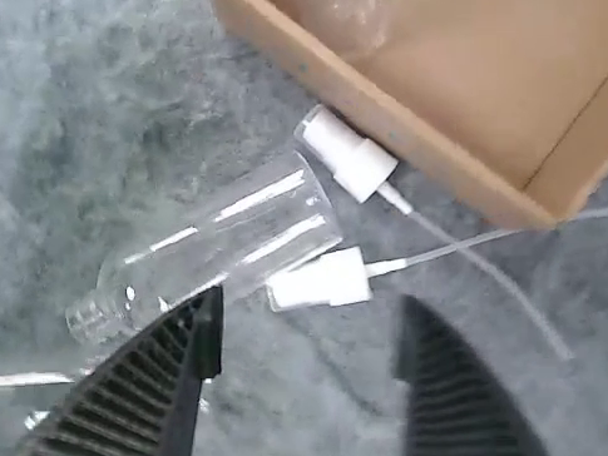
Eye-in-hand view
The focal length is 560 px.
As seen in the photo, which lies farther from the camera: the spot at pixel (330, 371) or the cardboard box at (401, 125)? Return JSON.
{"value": "spot at pixel (330, 371)"}
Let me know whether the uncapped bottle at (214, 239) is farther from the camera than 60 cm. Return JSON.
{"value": false}
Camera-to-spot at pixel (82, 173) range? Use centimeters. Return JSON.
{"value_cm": 25.3}
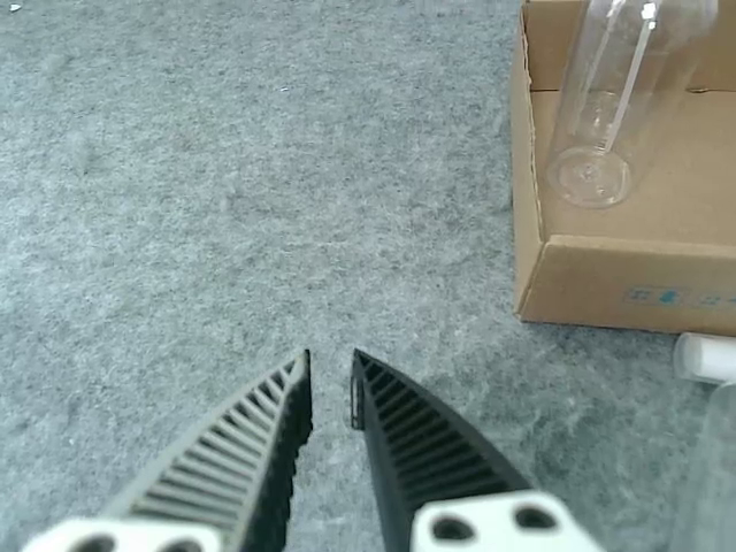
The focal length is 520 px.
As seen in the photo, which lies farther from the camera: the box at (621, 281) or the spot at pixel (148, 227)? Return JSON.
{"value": "spot at pixel (148, 227)"}
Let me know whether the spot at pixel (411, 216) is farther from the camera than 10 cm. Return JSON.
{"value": true}
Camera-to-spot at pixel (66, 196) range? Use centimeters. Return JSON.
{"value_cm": 28.9}
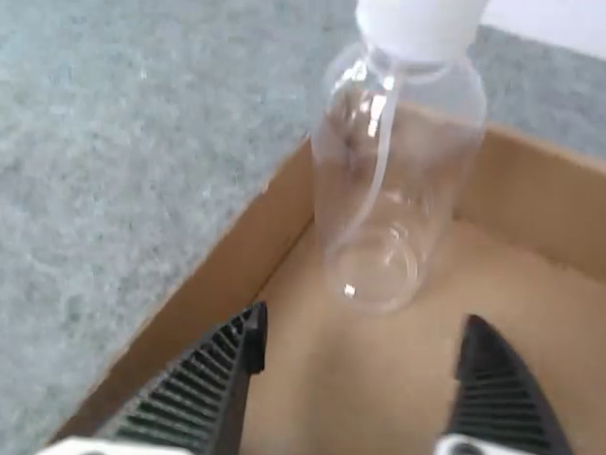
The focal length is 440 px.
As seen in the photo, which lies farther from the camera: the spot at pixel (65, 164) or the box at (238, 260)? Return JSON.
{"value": "spot at pixel (65, 164)"}
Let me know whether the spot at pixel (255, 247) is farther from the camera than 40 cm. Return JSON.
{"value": false}
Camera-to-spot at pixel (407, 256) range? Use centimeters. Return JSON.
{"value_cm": 18.3}
